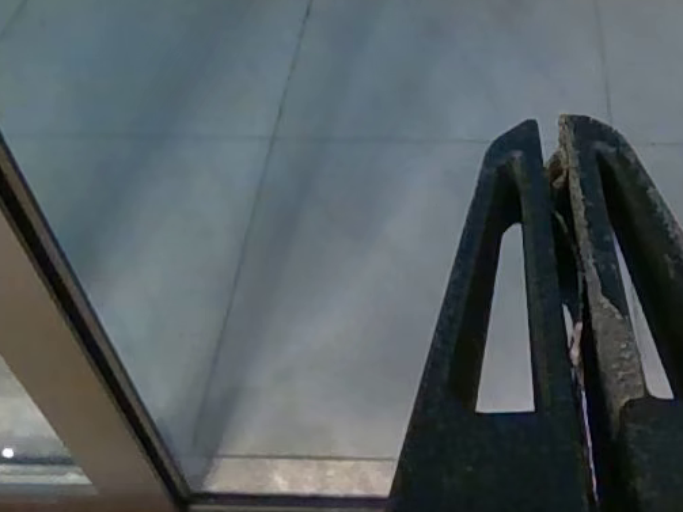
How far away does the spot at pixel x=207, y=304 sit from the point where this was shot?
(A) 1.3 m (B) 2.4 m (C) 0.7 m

A

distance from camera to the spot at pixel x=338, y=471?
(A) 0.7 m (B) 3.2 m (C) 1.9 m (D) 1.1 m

D

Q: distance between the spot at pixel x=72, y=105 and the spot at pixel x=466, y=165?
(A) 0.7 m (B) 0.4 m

A

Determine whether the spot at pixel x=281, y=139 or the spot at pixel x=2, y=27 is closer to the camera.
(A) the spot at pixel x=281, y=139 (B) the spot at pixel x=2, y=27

A

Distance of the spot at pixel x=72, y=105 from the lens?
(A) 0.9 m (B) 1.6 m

B

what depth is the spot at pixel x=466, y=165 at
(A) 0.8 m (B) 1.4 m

B

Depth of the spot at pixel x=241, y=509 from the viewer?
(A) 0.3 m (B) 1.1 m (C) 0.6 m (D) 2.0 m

B

